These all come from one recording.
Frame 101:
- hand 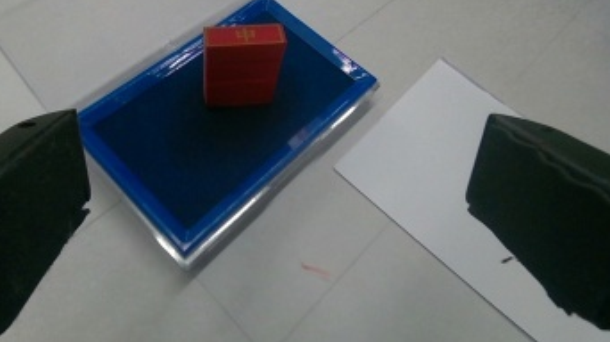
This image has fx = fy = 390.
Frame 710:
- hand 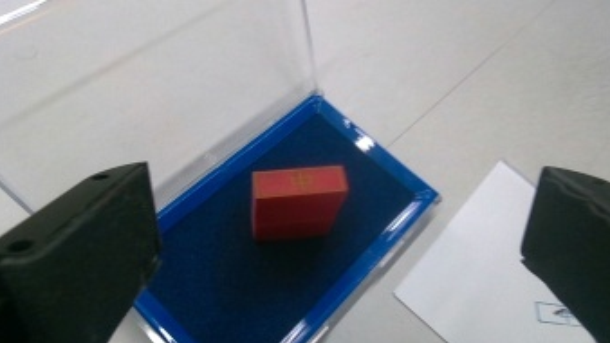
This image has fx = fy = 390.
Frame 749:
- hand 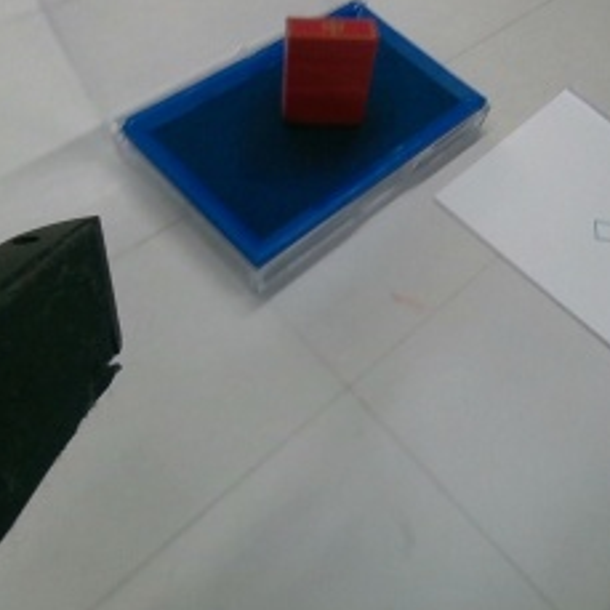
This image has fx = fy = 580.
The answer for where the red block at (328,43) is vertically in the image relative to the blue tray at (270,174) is up.
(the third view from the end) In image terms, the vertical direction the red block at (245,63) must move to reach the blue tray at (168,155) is down.
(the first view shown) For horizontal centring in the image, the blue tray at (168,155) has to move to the right.
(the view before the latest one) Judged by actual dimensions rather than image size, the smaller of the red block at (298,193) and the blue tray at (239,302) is the red block.
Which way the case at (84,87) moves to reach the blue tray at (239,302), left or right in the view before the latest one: right.
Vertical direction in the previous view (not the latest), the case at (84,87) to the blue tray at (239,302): down.
